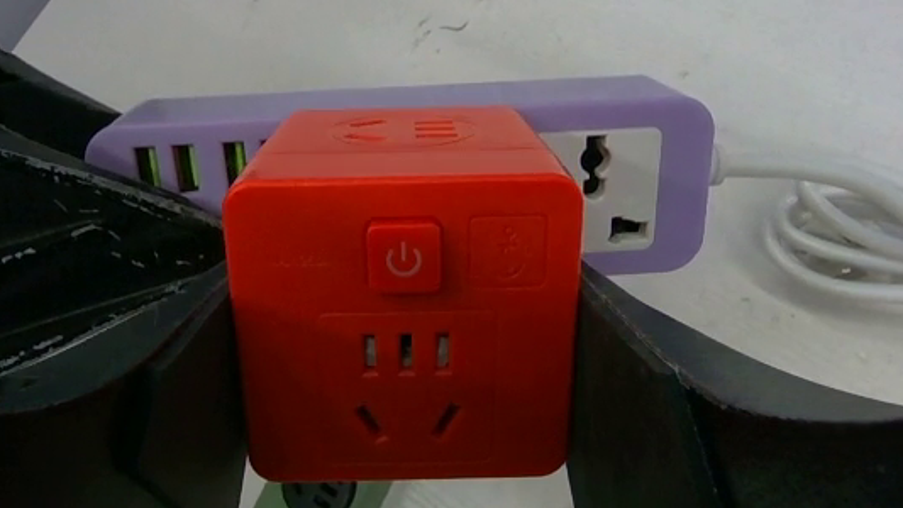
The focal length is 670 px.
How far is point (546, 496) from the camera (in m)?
0.289
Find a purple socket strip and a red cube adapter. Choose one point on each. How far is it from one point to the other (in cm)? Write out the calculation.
Purple socket strip: at (595, 104), depth ~ 15.5 cm
Red cube adapter: at (404, 241), depth ~ 10.5 cm
Offset in the image plane ~ 5.2 cm
Depth offset = 15.5 - 10.5 = 5.0 cm
Straight-line distance = sqrt(offset in the image plane**2 + depth offset**2) = sqrt(5.2**2 + 5.0**2) = 7.2 cm
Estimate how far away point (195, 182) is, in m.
0.165
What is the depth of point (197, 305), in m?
0.106
